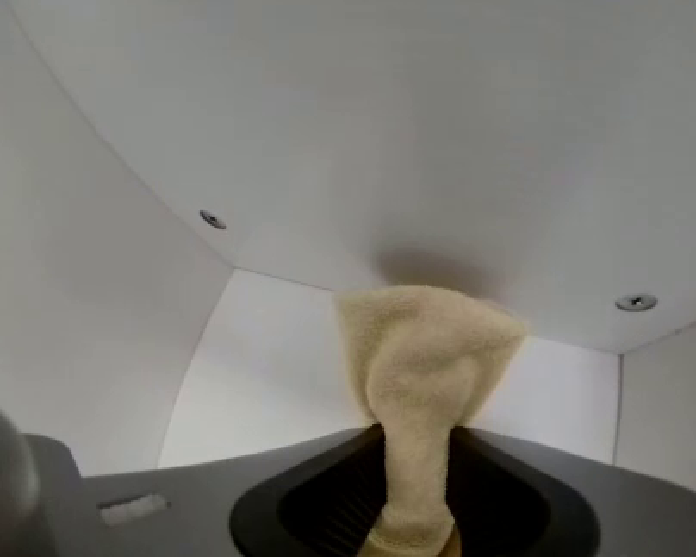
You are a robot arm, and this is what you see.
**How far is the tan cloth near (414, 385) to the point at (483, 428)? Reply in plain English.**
It's about 4.8 cm.

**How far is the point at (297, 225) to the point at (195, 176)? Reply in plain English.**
It's about 4.5 cm.

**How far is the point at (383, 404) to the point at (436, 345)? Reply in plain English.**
It's about 3.2 cm.

